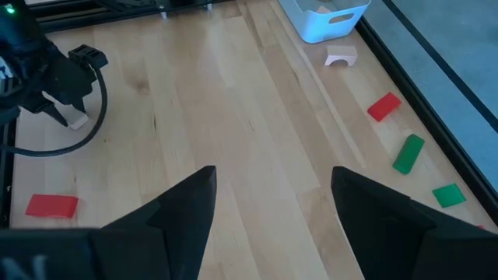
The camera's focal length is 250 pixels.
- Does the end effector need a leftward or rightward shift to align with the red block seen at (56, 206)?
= left
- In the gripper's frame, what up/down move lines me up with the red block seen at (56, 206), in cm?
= 16.9 down
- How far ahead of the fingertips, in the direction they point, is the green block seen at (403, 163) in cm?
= 29.1
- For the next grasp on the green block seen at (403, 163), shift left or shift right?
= right
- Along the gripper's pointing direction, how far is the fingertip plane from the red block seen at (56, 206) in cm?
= 21.8
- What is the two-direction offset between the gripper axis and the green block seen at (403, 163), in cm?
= 25.4 right, 13.3 down
